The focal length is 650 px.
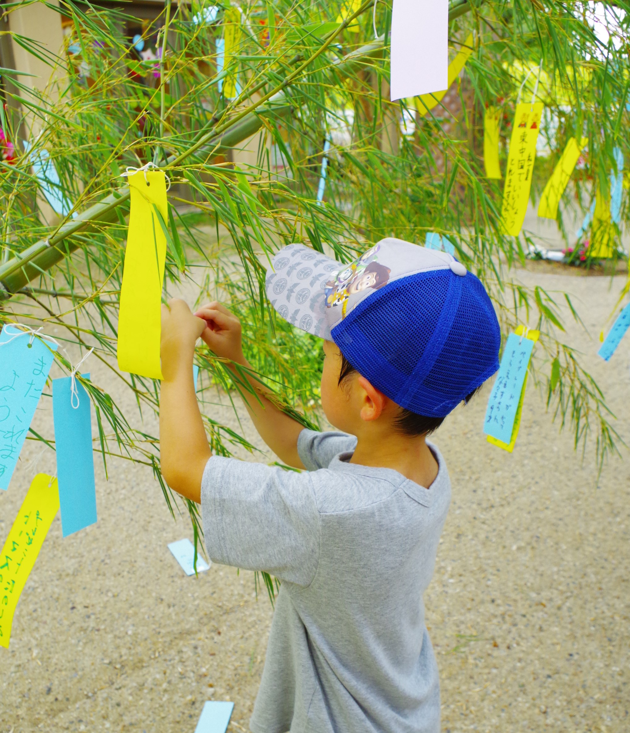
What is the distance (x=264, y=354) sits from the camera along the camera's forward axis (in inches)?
47.7

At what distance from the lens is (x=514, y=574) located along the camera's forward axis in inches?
80.4

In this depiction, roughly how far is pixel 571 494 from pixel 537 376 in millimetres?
1411

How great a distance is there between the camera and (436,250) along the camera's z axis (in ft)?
2.53

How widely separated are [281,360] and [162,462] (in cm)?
39

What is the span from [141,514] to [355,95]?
1.65m

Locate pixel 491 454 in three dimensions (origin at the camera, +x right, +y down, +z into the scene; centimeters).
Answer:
(75, 38, 277)

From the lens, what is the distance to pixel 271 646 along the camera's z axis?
941 mm

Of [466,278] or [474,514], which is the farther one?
[474,514]

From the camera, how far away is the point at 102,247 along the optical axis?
82 centimetres

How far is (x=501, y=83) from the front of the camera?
1.31 m

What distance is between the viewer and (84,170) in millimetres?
1084

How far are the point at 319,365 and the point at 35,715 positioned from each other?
1346mm

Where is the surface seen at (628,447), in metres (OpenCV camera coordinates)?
(1.09, 0.28, 2.26)

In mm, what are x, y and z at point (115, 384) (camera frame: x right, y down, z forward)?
(-1013, 89, 3287)

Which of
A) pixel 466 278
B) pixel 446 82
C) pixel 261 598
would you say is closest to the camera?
pixel 446 82

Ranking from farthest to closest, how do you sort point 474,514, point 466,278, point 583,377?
point 583,377
point 474,514
point 466,278

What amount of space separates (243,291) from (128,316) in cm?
56

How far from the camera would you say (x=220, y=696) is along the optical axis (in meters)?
1.58

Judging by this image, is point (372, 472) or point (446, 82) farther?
point (372, 472)

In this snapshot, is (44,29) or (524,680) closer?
(524,680)

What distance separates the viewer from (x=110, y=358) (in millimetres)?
3613

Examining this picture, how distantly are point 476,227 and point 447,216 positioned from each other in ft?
0.58
